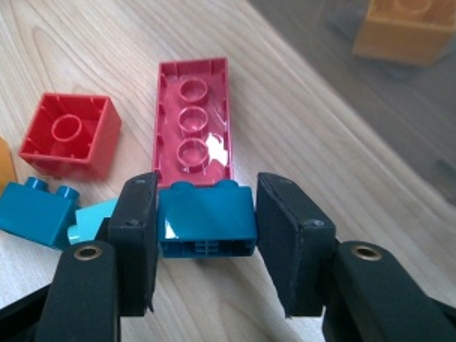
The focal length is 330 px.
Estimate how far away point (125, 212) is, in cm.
7.9
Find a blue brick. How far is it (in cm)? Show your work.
Pixel: (206, 221)
Edge pixels: (206, 188), (208, 257)
Size in the image = √((208 - 206)² + (257 - 188)²) = 69 px
Actual size ≈ 2.1 cm
Distance = focal length · actual size / size in the image = 330 · 2.1 / 69 = 10.0 cm
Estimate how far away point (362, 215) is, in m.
0.125
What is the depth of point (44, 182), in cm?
13.8
